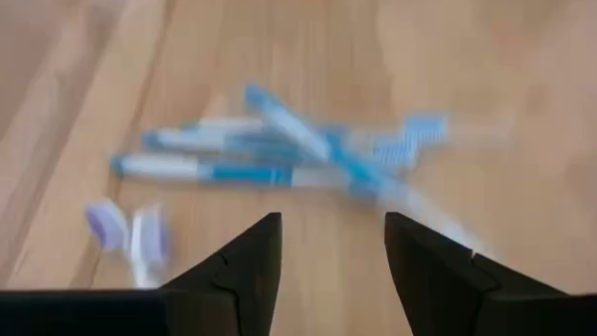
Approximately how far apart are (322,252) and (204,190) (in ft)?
0.279

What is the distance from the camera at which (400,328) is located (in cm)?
16.8

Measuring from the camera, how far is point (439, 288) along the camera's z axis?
0.234 feet

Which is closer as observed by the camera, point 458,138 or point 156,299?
point 156,299

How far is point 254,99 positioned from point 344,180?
95 millimetres

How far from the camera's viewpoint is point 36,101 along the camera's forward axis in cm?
24.5

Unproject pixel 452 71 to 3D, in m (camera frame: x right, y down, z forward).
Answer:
(0.124, -0.078, 0.257)

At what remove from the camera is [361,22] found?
287 mm

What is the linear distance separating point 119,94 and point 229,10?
0.412 ft

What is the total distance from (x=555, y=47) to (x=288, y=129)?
0.245 meters

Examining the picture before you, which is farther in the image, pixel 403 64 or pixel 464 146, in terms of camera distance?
pixel 403 64

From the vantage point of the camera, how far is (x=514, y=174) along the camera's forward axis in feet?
0.692

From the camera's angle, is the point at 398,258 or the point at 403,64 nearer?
the point at 398,258

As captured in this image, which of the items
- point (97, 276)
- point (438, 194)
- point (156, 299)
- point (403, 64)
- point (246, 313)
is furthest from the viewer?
point (403, 64)

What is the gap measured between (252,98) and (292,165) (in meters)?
0.067

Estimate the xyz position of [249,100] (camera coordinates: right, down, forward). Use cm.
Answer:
(-3.7, -5.0, 24.2)

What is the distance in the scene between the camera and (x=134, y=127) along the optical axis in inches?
9.15

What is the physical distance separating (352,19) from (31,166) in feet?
0.901

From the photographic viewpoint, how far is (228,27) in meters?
0.285

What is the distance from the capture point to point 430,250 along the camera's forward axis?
7.6 centimetres

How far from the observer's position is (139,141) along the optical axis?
0.743ft

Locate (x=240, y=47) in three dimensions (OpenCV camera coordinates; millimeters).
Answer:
(-49, -102, 272)

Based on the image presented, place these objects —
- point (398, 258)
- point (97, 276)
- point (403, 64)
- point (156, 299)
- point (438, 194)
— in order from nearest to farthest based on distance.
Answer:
point (156, 299), point (398, 258), point (97, 276), point (438, 194), point (403, 64)
